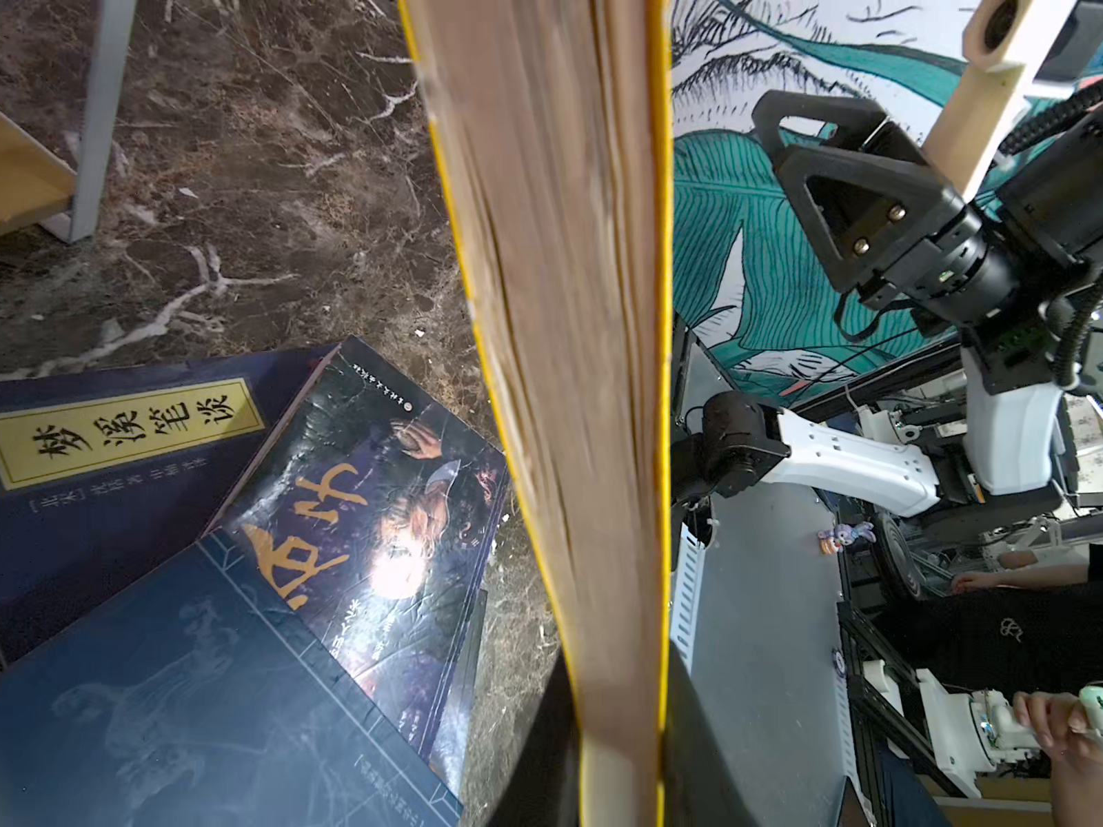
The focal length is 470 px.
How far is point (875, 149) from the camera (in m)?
0.27
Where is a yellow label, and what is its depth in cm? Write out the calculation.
Location: (76, 452)
Opposite edges: (117, 396), (126, 461)
Size in the image = √((126 - 117)² + (461 - 396)²) = 66 px
Real size ≈ 3.0 cm
Distance from the camera = focal length × real size / size in the image = 470 × 3.0 / 66 = 21.4 cm
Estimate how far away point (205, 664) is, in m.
0.19
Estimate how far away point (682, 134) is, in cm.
60.1
